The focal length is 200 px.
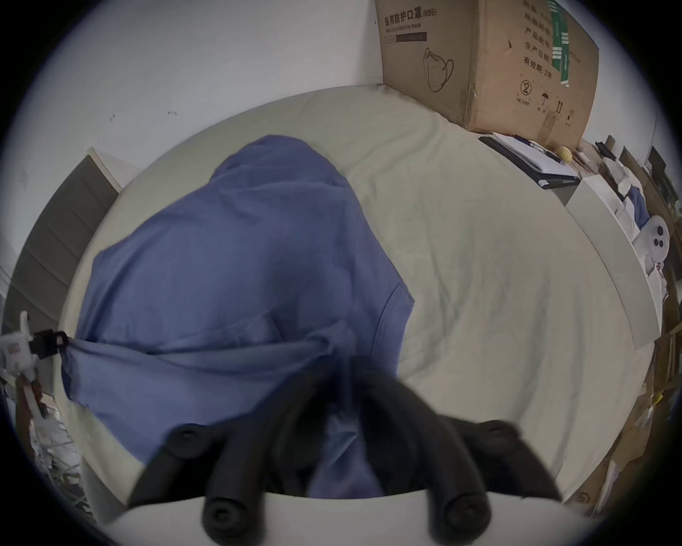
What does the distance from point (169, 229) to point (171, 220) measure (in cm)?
1.6

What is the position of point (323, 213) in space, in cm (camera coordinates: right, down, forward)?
(-1.6, -5.5, 18.0)

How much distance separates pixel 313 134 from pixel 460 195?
27.4 centimetres

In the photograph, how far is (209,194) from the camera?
220 mm

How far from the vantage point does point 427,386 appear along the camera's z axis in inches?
4.30

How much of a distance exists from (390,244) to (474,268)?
75mm

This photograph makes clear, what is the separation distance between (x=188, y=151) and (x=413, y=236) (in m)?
0.725

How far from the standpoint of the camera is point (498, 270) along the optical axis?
142mm

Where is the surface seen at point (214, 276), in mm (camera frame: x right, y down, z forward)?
(-121, 3, 169)

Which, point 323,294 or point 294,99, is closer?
point 323,294

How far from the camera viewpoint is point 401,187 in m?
0.203

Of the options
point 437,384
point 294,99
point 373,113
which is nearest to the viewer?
point 437,384

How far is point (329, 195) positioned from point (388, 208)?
2.30 inches

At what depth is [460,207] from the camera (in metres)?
0.181

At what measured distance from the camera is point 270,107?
527 millimetres

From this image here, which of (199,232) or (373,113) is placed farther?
(373,113)

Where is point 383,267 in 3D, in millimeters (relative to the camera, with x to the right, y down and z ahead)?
(32, -4, 150)

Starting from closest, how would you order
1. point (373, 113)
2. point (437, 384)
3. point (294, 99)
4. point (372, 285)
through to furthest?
point (437, 384) < point (372, 285) < point (373, 113) < point (294, 99)

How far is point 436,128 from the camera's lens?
0.291 meters

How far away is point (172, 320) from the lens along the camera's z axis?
150 mm

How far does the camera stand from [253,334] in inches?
5.38

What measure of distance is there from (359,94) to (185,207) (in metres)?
0.603

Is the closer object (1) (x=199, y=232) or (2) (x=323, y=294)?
(2) (x=323, y=294)
